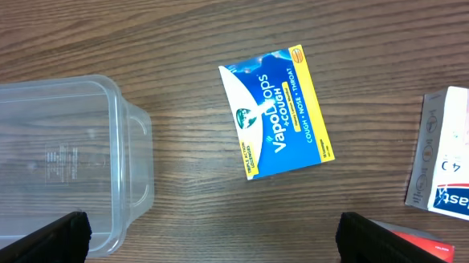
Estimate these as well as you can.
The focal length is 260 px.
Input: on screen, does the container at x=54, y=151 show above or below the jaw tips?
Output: The container at x=54, y=151 appears above the jaw tips in the picture.
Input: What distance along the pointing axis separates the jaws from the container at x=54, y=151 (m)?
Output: That'd be 0.192 meters.
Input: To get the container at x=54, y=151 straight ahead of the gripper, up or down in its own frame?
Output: For pointing at the container at x=54, y=151, the required vertical shift in the gripper frame is down.
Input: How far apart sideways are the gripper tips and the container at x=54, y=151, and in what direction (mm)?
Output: Roughly 183 millimeters to the left for the container at x=54, y=151.
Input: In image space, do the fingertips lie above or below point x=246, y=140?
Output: In the image, the fingertips are below point x=246, y=140.
